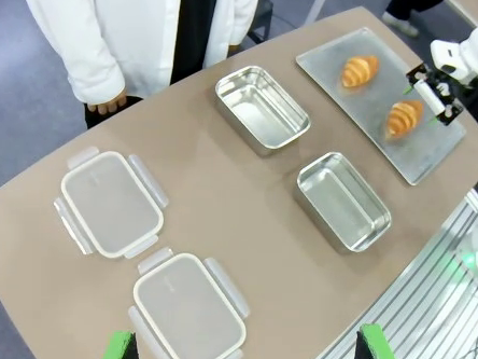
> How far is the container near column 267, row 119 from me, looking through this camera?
About 79.7cm from the camera.
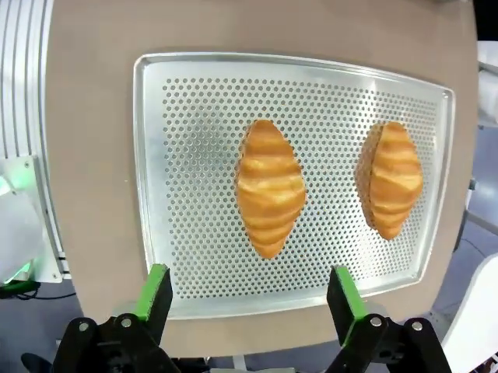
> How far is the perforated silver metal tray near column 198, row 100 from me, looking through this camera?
About 27.3cm from the camera.
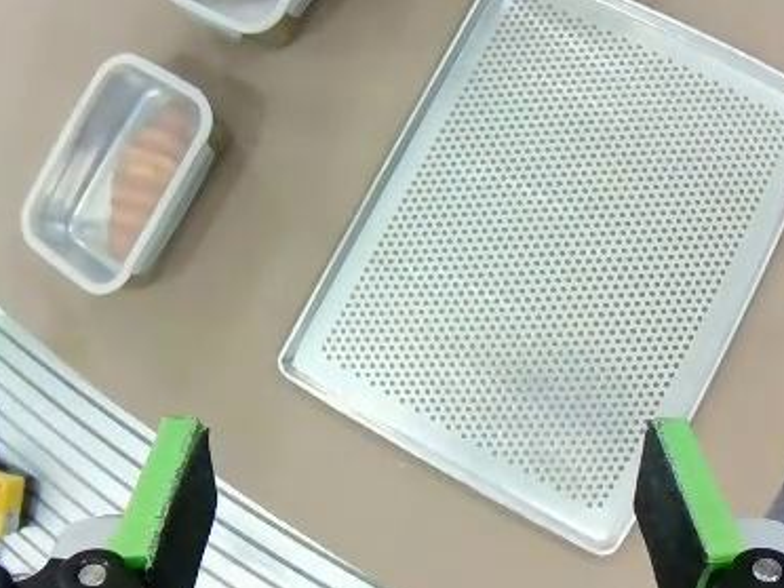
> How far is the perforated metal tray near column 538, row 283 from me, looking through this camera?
About 59.0cm from the camera.
